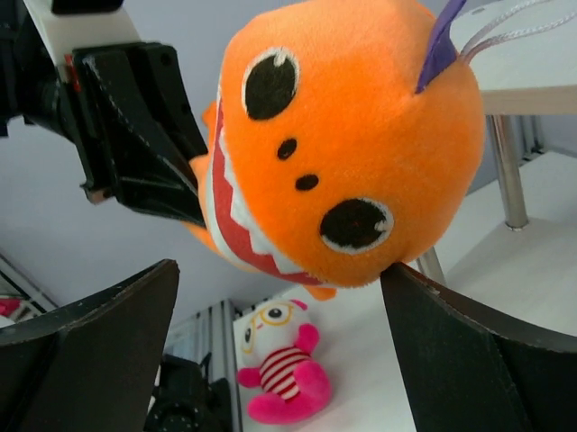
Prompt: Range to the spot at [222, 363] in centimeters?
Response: 61.7 cm.

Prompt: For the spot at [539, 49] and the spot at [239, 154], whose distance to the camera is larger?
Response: The spot at [539, 49].

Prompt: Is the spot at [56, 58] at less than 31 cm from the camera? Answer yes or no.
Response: Yes.

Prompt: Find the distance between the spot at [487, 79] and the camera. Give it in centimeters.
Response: 21.4 cm.

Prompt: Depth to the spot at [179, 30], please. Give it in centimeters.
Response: 53.9 cm.

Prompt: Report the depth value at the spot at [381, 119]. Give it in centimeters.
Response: 9.4 cm.

